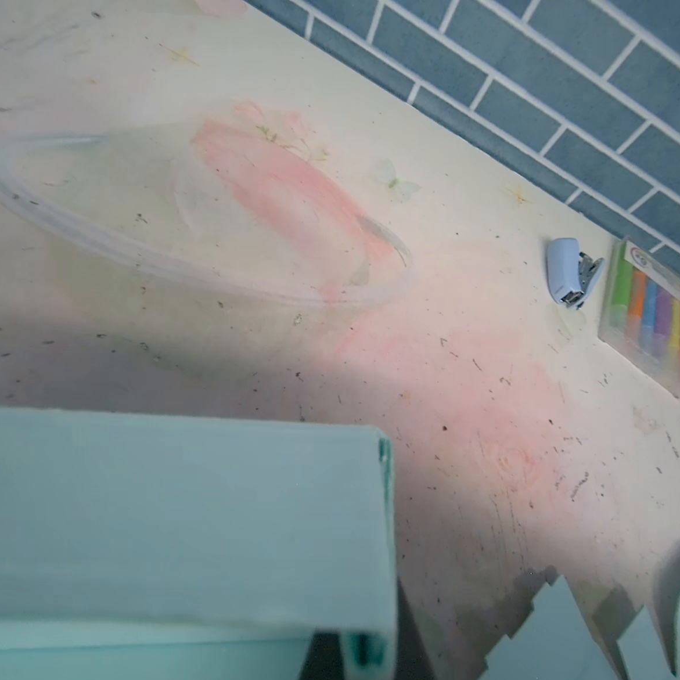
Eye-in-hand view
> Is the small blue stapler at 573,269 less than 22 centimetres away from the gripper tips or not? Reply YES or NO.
NO.
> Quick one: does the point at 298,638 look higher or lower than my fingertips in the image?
Lower.
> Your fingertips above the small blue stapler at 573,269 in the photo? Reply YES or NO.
NO.
